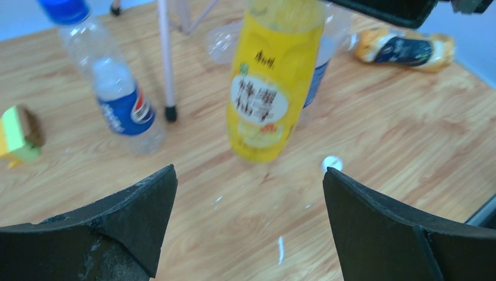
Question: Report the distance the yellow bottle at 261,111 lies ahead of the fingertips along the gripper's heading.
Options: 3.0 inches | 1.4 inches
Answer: 3.0 inches

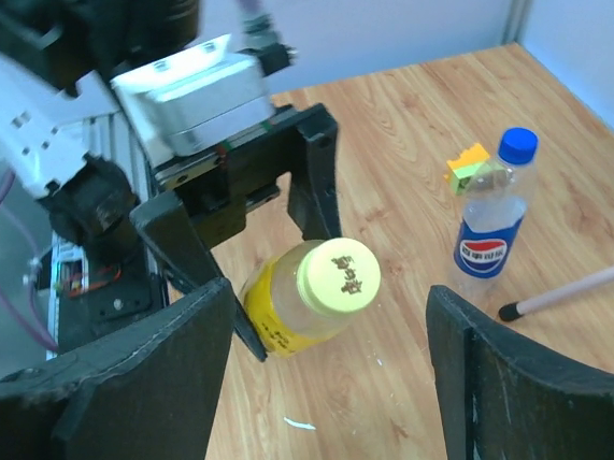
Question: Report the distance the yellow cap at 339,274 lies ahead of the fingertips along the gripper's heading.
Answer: 0.8 inches.

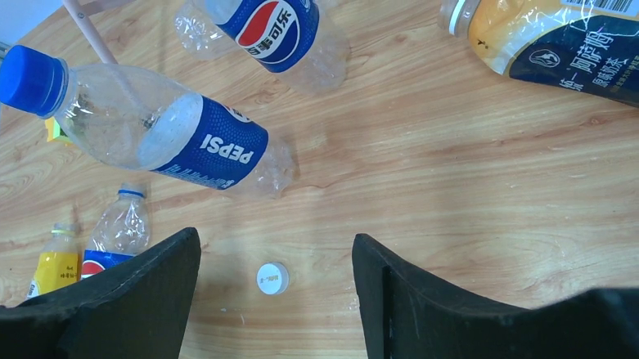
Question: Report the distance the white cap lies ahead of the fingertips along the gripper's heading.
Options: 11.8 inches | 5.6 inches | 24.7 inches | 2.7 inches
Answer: 2.7 inches

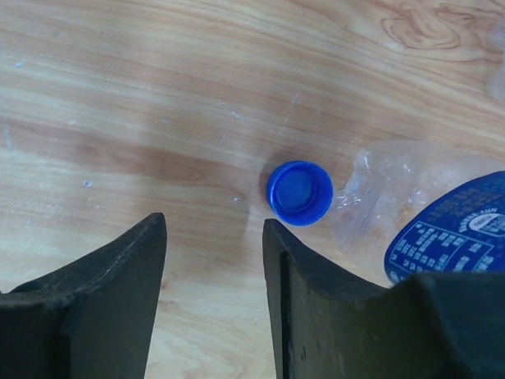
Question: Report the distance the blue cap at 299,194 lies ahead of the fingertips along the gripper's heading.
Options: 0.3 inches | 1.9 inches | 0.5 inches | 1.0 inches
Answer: 1.0 inches

